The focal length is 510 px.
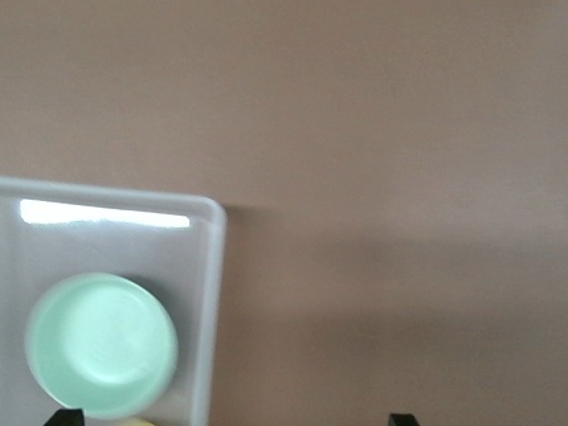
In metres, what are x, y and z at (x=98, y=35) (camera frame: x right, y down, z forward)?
(-0.169, -0.162, 0.473)

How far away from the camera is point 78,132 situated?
0.469 meters

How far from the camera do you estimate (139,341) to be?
18.37 inches

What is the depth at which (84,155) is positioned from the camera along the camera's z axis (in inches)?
18.45

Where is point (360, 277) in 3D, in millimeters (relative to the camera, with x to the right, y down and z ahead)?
(73, 62, 488)

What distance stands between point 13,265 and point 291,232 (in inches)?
10.16

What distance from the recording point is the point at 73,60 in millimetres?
470

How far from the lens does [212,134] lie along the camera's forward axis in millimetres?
480

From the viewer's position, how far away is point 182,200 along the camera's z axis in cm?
38.2

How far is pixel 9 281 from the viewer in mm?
460

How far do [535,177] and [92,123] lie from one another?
16.70 inches

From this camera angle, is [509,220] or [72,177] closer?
[72,177]

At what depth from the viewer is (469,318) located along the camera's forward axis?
496 mm

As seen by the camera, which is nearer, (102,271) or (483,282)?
(102,271)

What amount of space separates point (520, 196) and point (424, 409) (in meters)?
0.227

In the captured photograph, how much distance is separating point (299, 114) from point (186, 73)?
0.366 ft

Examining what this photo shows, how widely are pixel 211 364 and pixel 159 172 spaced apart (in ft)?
0.610

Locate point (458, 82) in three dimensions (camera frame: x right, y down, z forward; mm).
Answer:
(166, -124, 502)

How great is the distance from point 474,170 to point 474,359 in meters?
0.184

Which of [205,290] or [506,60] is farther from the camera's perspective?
[506,60]

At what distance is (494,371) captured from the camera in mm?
497
